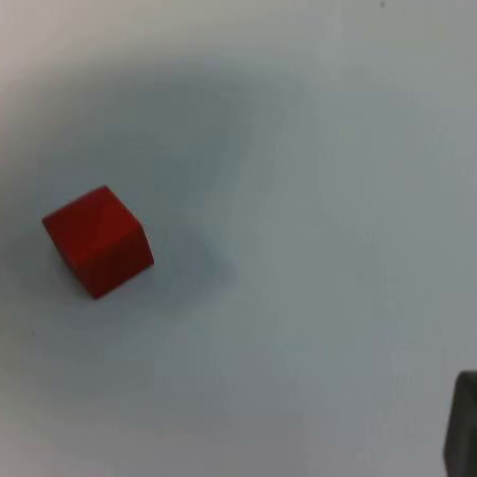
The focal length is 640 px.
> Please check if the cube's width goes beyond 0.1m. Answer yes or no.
No.
